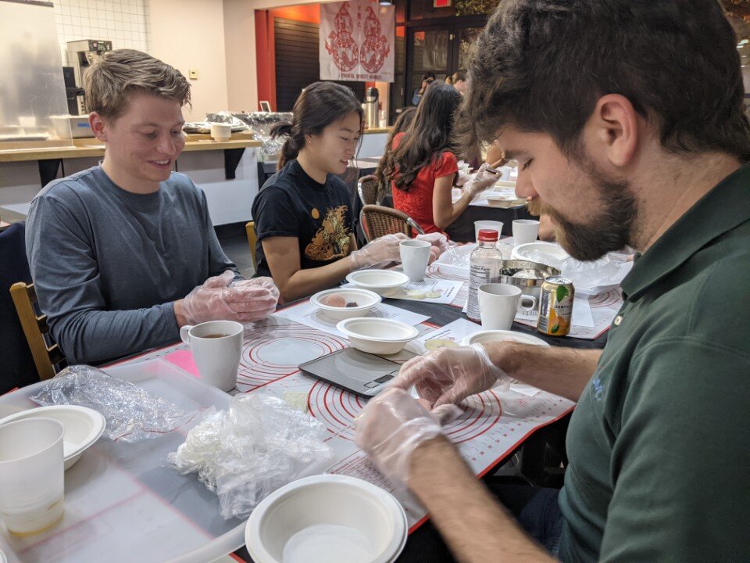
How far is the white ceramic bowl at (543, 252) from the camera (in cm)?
227.3
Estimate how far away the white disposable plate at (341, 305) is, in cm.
164.6
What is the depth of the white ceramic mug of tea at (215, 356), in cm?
111.8
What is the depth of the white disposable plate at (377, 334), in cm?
137.3
